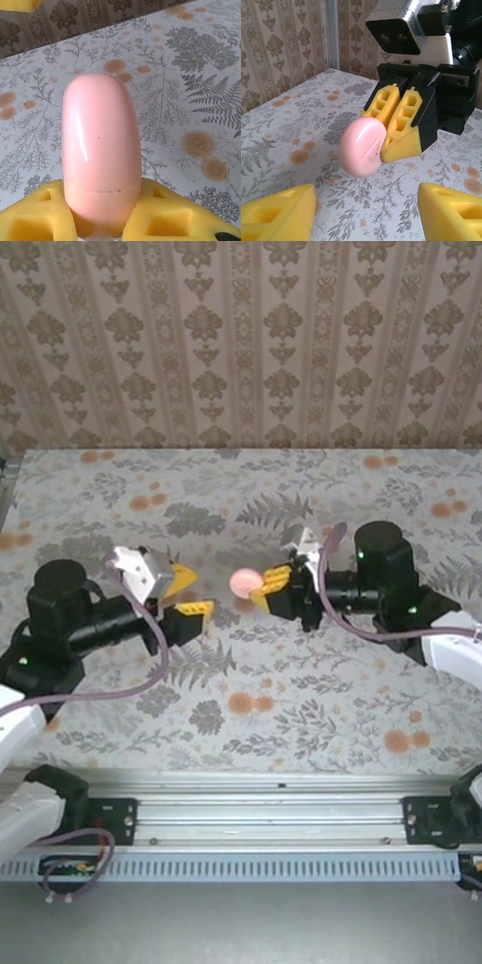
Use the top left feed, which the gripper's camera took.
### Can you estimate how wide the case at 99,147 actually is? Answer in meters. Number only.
0.020

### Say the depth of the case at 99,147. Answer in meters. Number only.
0.071

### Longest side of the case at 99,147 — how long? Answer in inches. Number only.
1.5

